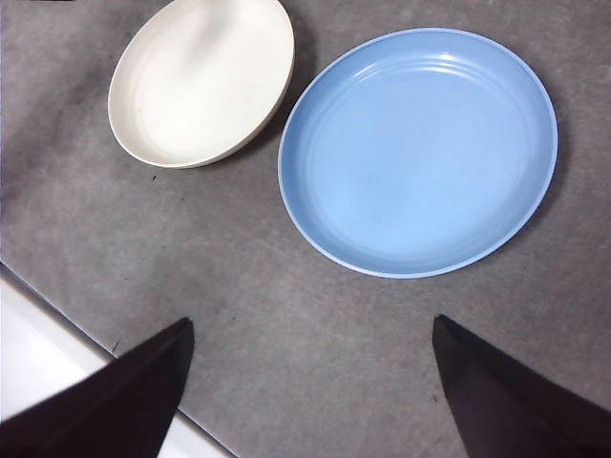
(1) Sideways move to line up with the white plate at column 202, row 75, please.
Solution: 0.108 meters left
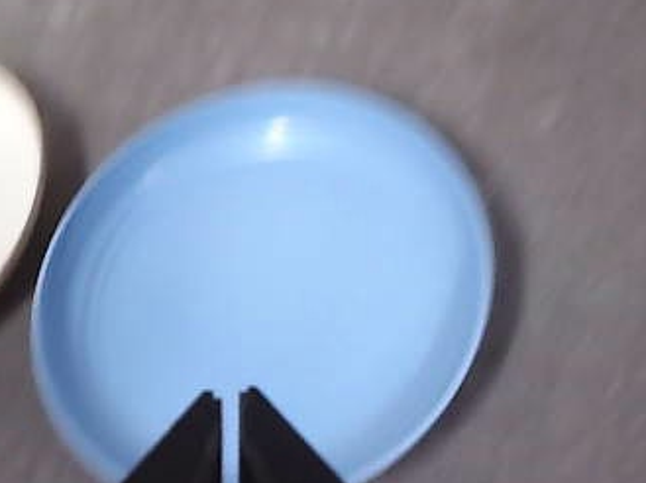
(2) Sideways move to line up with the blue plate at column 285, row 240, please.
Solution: 0.027 meters right
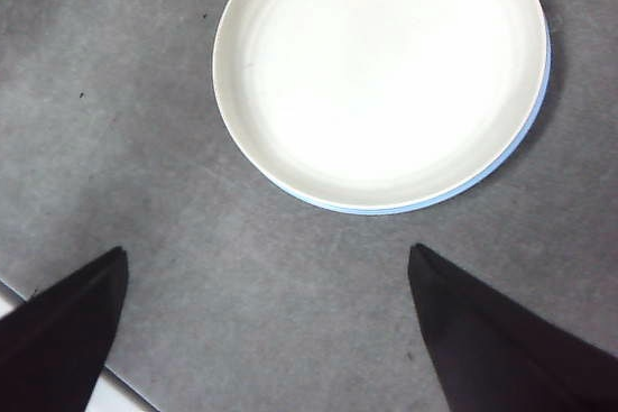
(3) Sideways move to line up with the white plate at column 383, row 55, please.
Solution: 0.077 meters right
